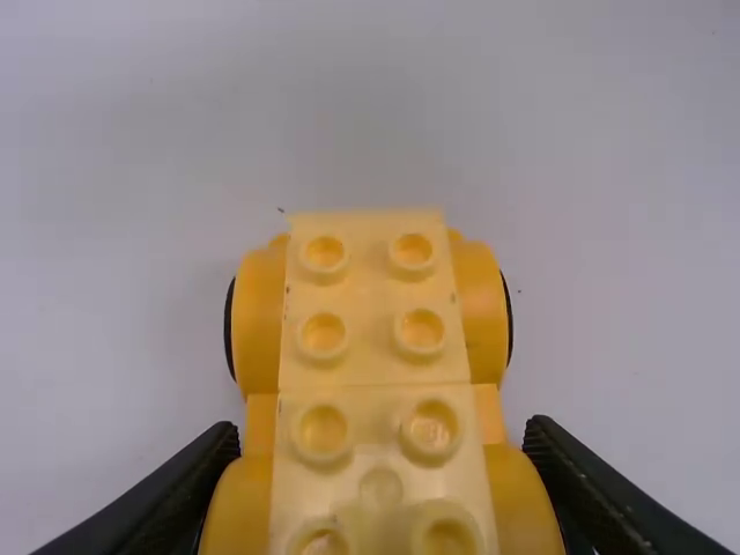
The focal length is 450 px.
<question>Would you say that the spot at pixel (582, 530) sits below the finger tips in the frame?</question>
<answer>Yes.</answer>
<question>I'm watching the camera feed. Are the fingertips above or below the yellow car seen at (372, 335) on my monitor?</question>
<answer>In the photo, the fingertips are below the yellow car seen at (372, 335).</answer>
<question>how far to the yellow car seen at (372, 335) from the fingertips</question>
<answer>It's 3.1 cm.</answer>
